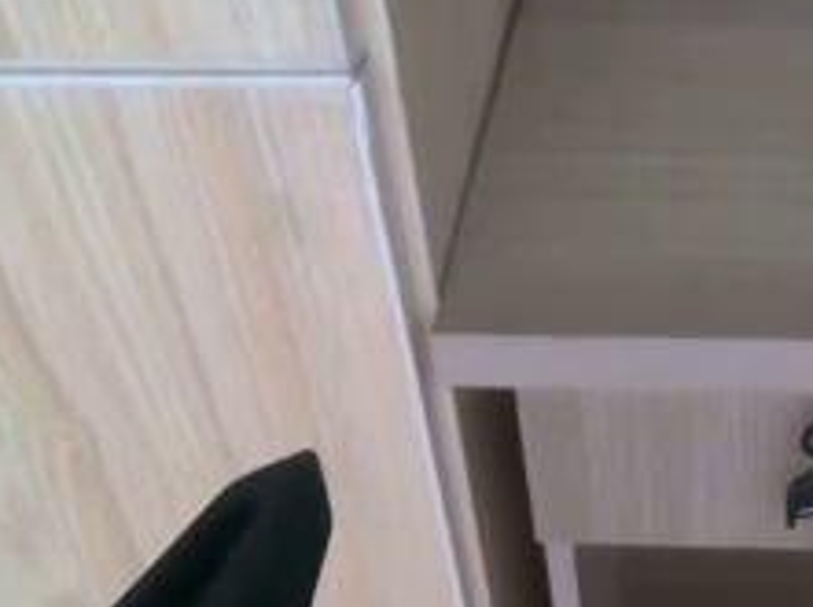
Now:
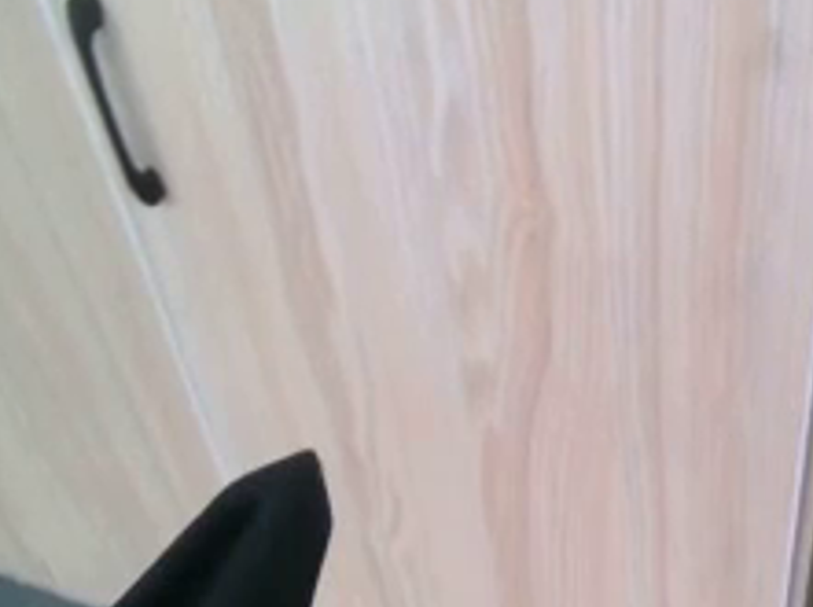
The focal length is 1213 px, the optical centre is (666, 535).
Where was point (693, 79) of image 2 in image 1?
[203, 260]
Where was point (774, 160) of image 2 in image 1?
[327, 329]
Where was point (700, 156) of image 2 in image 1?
[241, 339]
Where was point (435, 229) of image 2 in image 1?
out of view
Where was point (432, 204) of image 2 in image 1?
out of view
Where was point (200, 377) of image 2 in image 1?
out of view
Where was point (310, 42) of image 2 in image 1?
out of view
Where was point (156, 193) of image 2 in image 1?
out of view
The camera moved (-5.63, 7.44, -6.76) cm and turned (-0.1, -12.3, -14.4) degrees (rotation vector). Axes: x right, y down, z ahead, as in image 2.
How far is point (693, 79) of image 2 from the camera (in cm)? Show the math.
In image 1: (203, 260)
Lens distortion: small
Corrected for the turn = (203, 260) rotated by (0.1, 12.3, 14.4) degrees = (557, 202)
Parallax in x = 557 - 693 = -136 px
Pixels from centre = 557 - 666 = -109 px
Depth = (focal length × move right - pixels from centre × move ahead) / parallax = (1213 × (-5.63) - (-109) × (-6.76)) / (-136) = (-6829.19 - 736.84) / (-136) = -7566.03 / (-136) = 55.6 cm
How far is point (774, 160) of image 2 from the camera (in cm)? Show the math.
In image 1: (327, 329)
Lens distortion: small
Corrected for the turn = (327, 329) rotated by (0.1, 12.3, 14.4) degrees = (653, 290)
Parallax in y = 290 - 160 = 130 px
Pixels from centre = 290 - 535 = -245 px
Depth = (focal length × move down - pixels from centre × move ahead) / parallax = (1213 × 7.44 - (-245) × (-6.76)) / 130 = (9024.72 - 1656.2) / 130 = 7368.52 / 130 = 56.7 cm
